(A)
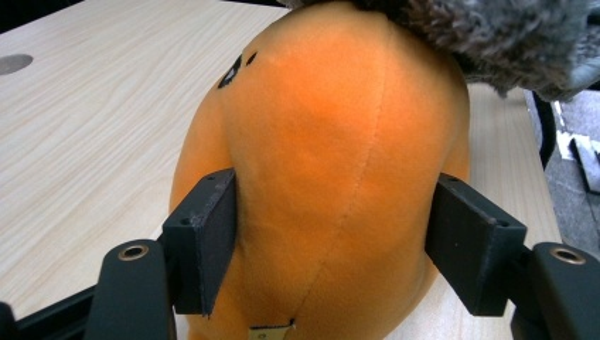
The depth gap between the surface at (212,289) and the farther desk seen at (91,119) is 190 millimeters.
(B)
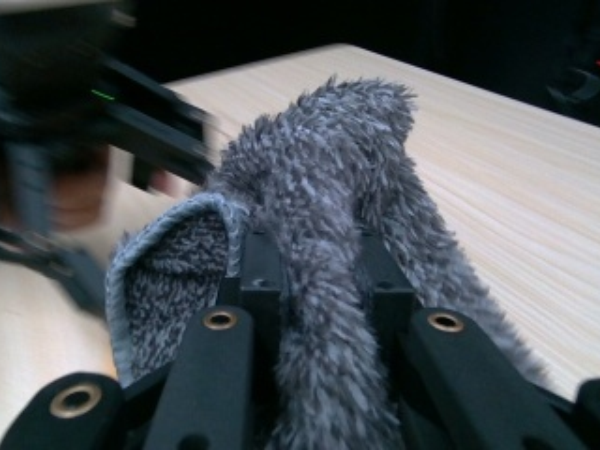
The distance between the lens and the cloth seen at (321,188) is 89 millimeters.
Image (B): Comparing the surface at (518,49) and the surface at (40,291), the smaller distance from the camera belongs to the surface at (40,291).
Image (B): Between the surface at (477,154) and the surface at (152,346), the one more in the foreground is the surface at (152,346).
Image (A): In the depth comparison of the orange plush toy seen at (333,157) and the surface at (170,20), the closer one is the orange plush toy seen at (333,157).
